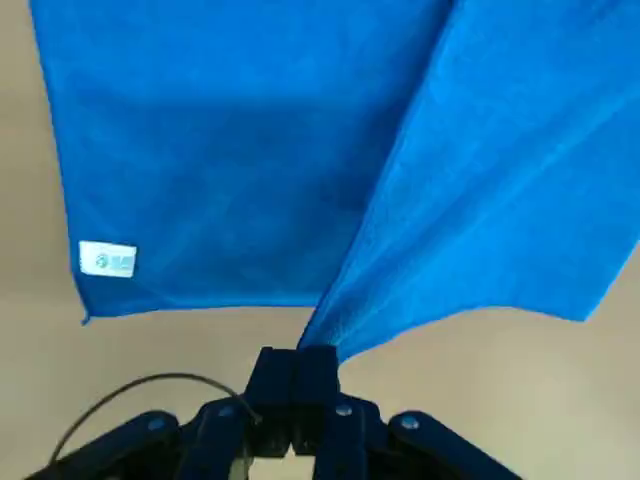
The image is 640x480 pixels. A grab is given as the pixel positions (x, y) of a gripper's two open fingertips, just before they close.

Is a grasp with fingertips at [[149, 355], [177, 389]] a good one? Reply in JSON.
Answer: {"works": true}

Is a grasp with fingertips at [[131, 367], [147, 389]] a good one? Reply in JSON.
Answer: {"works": true}

